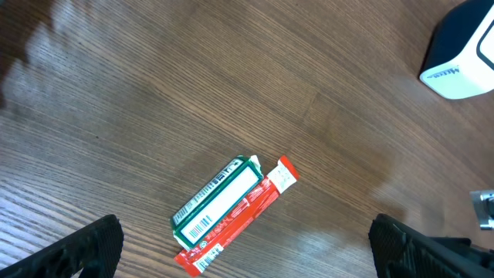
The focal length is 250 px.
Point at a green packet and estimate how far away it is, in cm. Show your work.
Pixel: (204, 211)
Edges: (176, 239), (256, 158)
Apparent size = √((256 - 176)² + (239 - 158)²) = 114 px
Actual size ≈ 10.1 cm
Distance from the camera = focal length · actual size / apparent size = 250 · 10.1 / 114 = 22.1 cm
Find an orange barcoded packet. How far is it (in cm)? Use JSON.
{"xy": [194, 259], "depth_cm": 24.7}
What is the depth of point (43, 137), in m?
0.208
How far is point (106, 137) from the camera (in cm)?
22.5
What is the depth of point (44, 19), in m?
0.207
